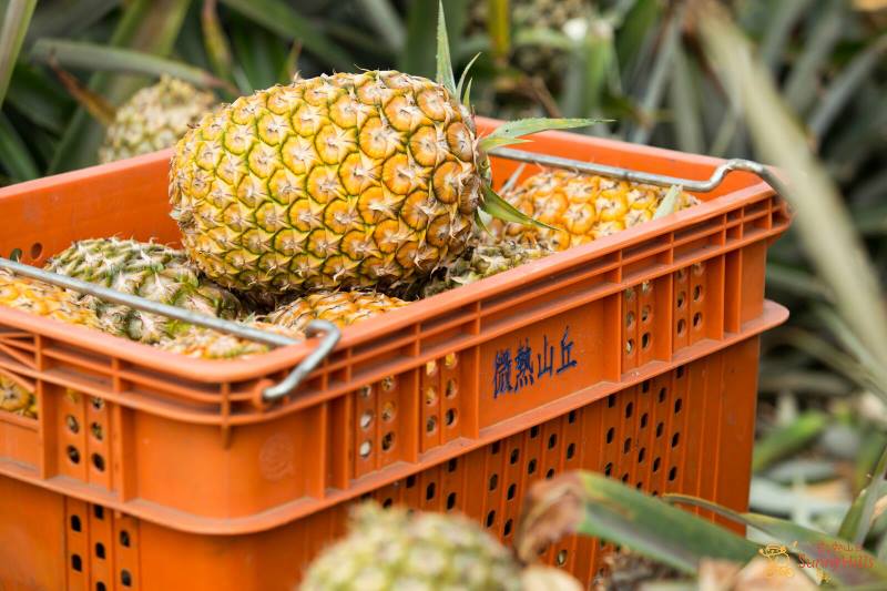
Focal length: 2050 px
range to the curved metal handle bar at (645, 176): 118 cm
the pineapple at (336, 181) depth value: 106 cm
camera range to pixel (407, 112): 107 cm
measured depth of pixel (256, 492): 91 cm
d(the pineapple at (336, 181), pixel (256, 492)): 21 cm
